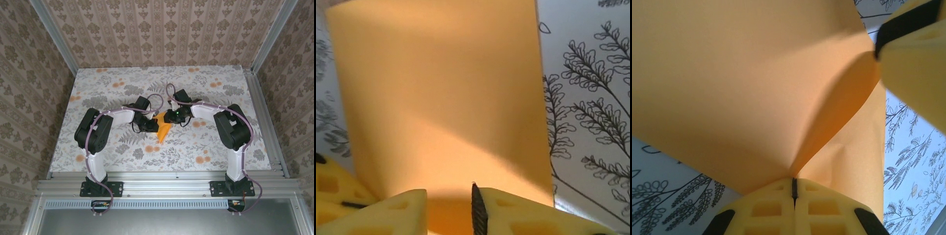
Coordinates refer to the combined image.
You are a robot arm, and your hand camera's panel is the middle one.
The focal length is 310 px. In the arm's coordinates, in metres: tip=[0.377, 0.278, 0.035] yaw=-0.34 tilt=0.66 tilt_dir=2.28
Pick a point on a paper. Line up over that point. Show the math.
Paper: at (438, 86)
Where the gripper would land: (485, 175)
Offset right in the image: about -0.020 m
Offset up in the image: about 0.032 m
Image right, in the arm's axes = (cos(yaw), sin(yaw)) = (cos(-0.34), sin(-0.34)) = (0.943, -0.333)
Image up, in the arm's axes = (-sin(yaw), cos(yaw)) = (0.333, 0.943)
Move = offset right * image right + offset up * image up = -0.020 * (0.943, -0.333) + 0.032 * (0.333, 0.943) = (-0.008, 0.037) m
Goal = tip + move = (0.377, 0.278) + (-0.008, 0.037) = (0.369, 0.315) m
Length of the move = sqrt((-0.008)^2 + 0.037^2) = 0.038 m
Lined up before moving (within 0.02 m)? 0.038 >= 0.02, so no
